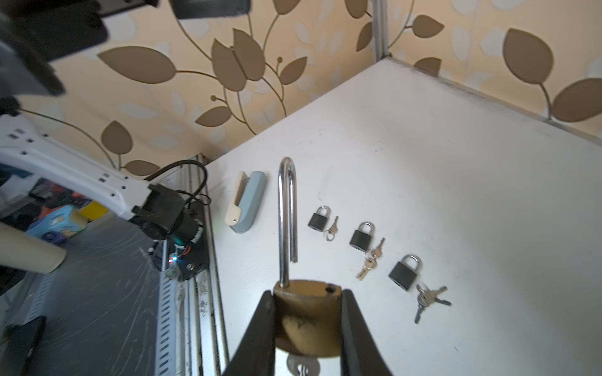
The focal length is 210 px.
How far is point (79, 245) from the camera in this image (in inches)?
24.68

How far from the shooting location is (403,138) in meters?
0.500

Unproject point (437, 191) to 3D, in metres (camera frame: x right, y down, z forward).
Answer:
(0.242, 0.015, 0.398)

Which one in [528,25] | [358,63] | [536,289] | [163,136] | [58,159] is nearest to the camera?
[536,289]

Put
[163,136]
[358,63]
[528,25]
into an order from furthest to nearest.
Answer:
[358,63] → [163,136] → [528,25]

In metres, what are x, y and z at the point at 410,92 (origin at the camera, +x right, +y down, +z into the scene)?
(0.282, -0.234, 0.587)

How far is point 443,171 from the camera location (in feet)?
1.370

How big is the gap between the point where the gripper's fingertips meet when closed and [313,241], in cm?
32.4

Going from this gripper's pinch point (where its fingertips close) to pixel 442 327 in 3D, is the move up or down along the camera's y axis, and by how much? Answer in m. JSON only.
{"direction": "down", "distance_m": 0.133}

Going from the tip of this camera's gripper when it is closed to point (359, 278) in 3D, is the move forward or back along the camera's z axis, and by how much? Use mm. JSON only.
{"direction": "forward", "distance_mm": 256}

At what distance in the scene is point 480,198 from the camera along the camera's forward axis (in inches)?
14.46

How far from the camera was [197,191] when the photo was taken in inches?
22.42

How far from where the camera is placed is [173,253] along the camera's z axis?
472 millimetres

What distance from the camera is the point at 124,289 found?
480 mm

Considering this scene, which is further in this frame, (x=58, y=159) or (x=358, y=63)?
(x=358, y=63)

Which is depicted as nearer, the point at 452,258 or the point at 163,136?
the point at 452,258

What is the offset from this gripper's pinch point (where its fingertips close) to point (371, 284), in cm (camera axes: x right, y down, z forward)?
(10.1, 10.3, 24.6)

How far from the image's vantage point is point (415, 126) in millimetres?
509

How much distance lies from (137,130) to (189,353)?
56.9 cm

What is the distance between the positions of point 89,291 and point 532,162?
97.8 cm

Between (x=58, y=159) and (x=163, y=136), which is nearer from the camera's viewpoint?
(x=58, y=159)

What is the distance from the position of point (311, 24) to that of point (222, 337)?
2.523ft

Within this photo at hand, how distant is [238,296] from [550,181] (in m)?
0.571

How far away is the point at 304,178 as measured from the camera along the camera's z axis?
51.9cm

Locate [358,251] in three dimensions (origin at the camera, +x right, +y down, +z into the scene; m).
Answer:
(0.088, 0.115, 0.377)

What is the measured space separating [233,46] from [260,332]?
0.689 meters

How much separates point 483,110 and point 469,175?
0.609ft
